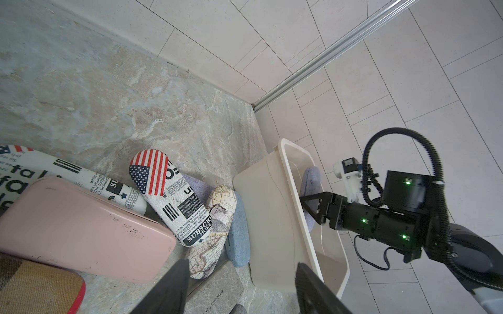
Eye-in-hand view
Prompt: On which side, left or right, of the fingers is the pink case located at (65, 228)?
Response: Left

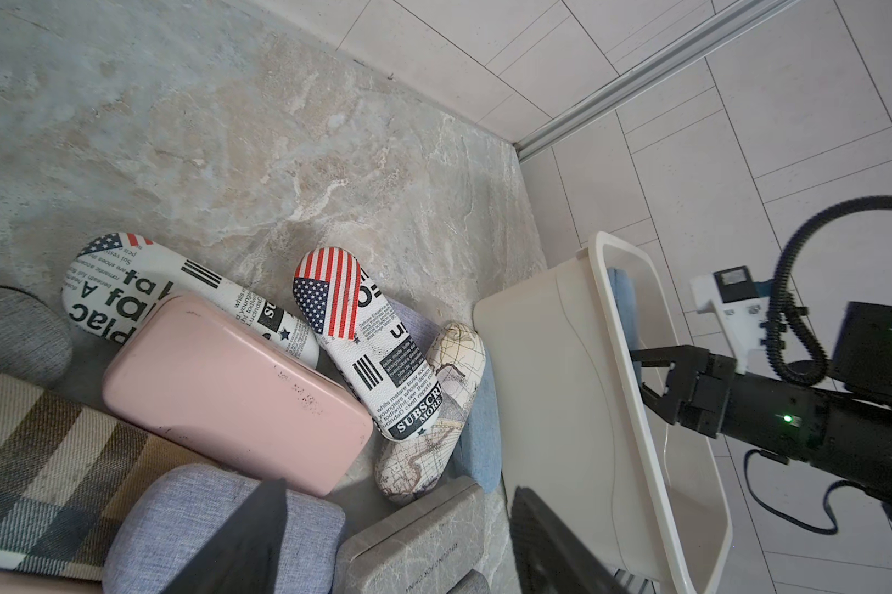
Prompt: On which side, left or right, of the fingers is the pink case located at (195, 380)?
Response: Left

